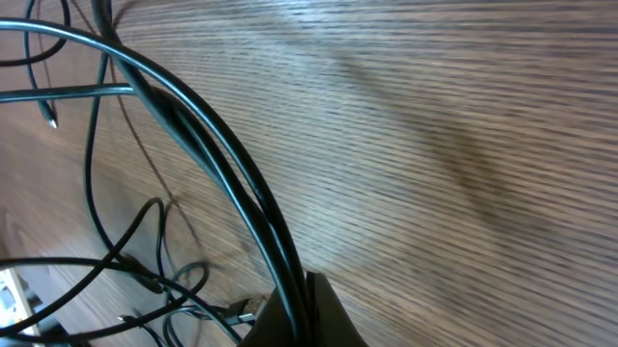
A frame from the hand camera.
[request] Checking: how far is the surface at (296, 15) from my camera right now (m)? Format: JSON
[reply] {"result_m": 0.11}
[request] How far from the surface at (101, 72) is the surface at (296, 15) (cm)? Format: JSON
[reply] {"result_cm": 17}
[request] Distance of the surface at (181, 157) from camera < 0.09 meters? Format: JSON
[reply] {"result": false}
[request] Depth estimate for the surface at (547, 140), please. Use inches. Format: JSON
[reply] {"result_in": 3}
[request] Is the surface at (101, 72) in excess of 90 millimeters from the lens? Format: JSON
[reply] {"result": true}
